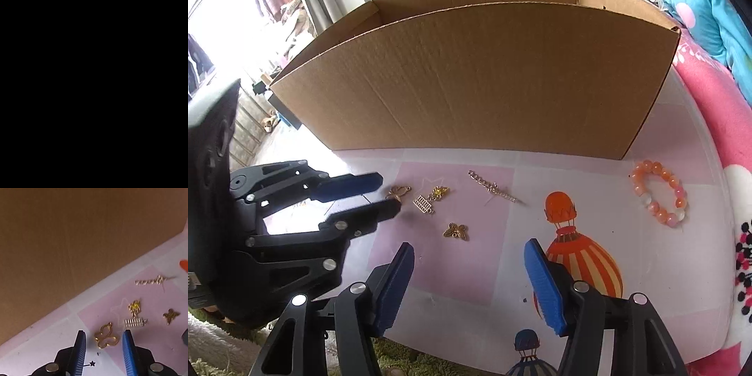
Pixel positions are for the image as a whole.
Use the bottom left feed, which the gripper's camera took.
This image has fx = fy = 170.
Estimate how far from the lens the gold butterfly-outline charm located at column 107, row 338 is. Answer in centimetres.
~13.1 centimetres.
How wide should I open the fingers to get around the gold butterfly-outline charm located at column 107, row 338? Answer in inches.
~0.6 inches.
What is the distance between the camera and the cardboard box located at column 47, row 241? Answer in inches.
~3.4 inches.
